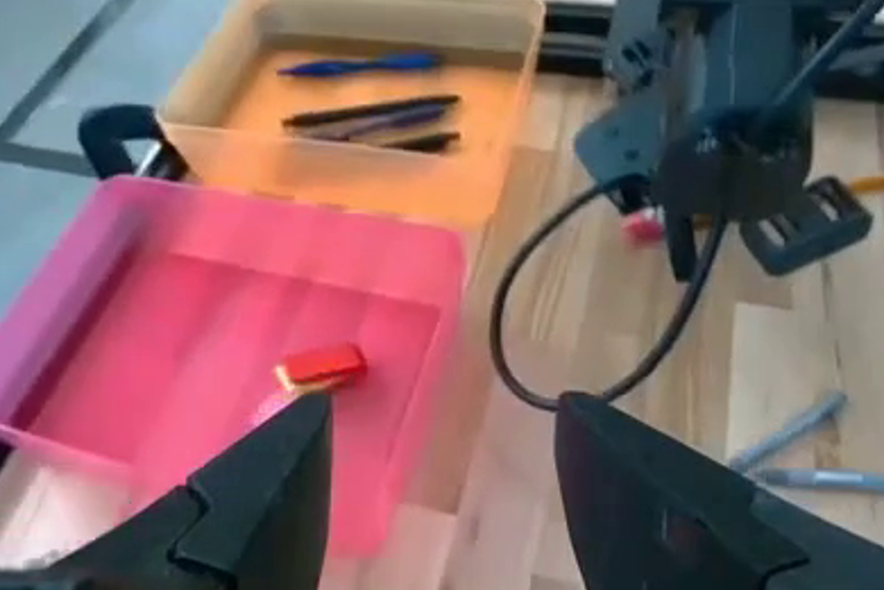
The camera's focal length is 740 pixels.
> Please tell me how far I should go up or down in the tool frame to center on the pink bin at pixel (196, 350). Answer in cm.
down 13.8
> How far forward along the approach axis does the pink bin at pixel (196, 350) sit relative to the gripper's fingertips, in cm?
34.3
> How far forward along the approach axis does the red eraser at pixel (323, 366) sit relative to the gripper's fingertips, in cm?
30.0
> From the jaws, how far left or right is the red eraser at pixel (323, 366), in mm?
left 51
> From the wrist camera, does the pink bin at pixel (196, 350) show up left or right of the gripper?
left
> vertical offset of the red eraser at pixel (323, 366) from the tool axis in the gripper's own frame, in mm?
down 129
